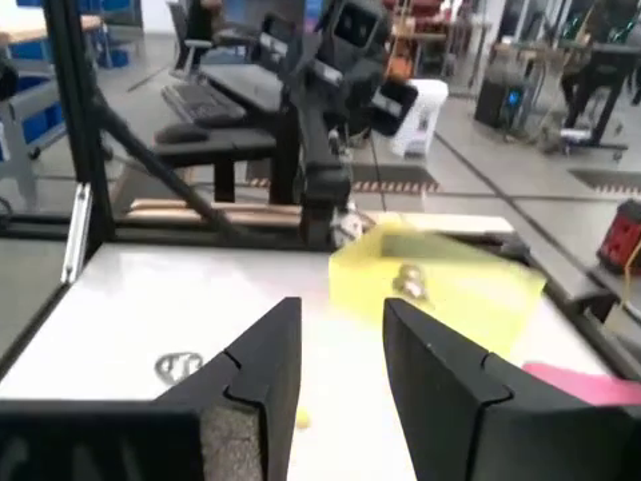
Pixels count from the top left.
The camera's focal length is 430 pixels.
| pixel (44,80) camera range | 7.5 ft |
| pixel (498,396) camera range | 0.2 ft |
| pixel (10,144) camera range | 6.4 ft |
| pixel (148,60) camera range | 15.8 ft |
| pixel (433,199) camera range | 10.0 ft |
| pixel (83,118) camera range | 2.0 ft |
